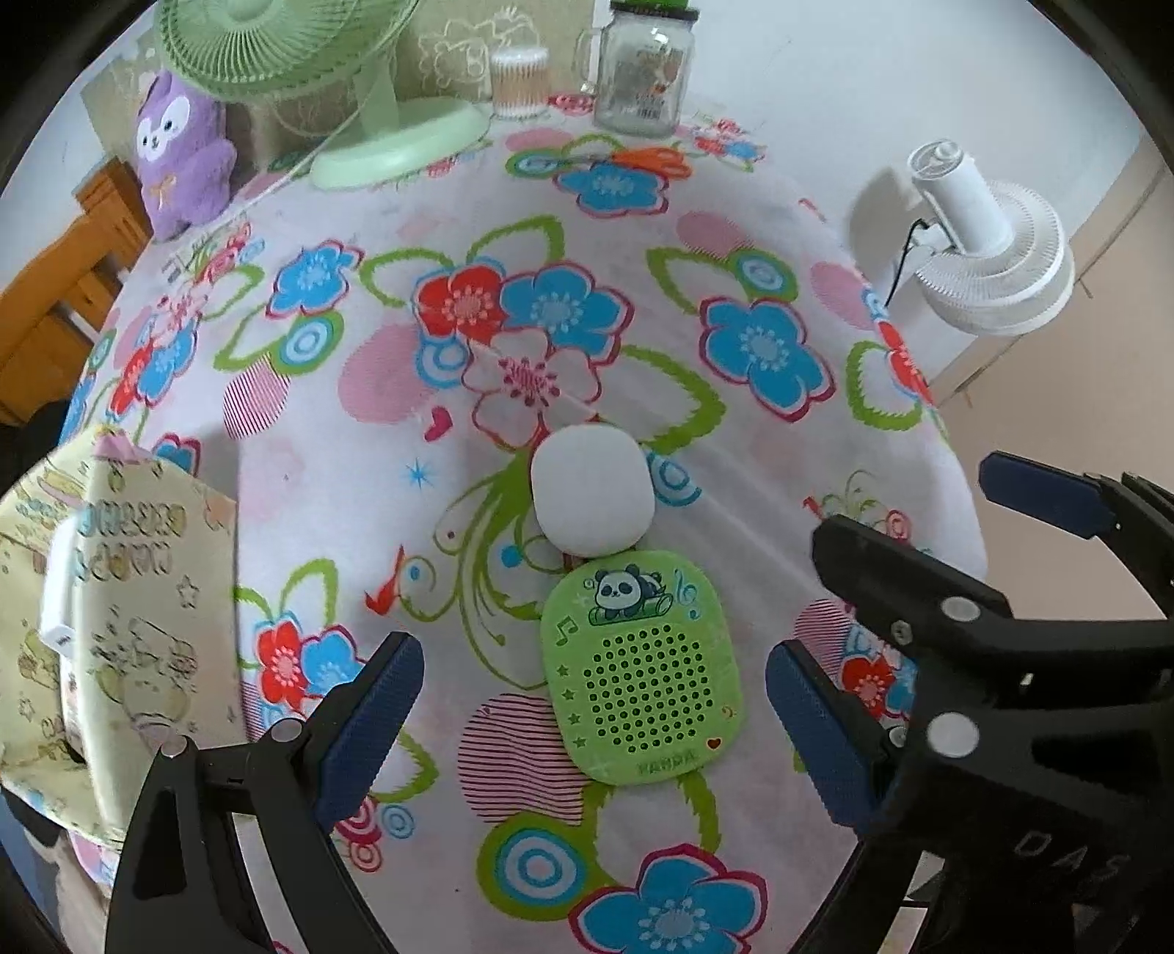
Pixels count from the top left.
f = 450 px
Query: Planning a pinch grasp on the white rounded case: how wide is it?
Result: about 48 mm
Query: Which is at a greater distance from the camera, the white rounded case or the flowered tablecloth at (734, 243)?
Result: the flowered tablecloth
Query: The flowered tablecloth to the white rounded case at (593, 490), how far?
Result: about 212 mm
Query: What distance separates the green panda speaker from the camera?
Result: about 163 mm
